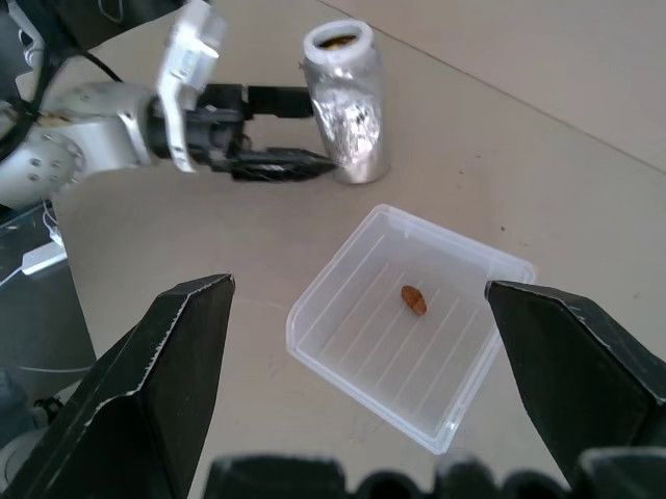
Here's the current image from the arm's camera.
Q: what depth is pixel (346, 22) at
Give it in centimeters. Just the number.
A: 26.0
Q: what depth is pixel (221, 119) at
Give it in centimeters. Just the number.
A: 27.8
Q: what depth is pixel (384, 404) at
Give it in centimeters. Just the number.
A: 23.1
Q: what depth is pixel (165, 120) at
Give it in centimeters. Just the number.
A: 27.6
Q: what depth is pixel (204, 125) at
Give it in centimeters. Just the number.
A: 27.6
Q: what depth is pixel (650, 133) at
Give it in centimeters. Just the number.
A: 31.3
